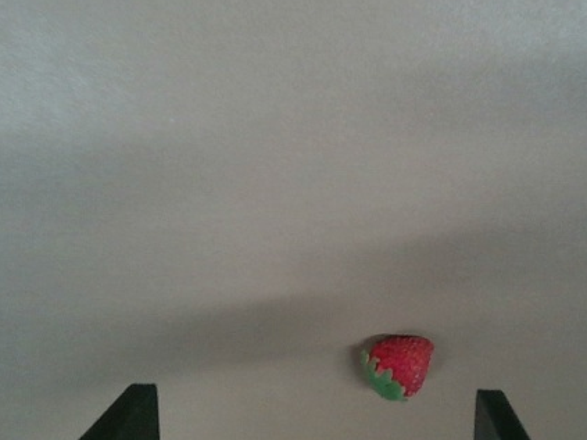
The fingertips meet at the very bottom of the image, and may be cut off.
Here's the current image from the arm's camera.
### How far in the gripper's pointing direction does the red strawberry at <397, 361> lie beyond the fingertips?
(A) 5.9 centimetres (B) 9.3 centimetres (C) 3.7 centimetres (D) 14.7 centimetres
B

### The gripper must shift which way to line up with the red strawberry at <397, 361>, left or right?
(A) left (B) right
B

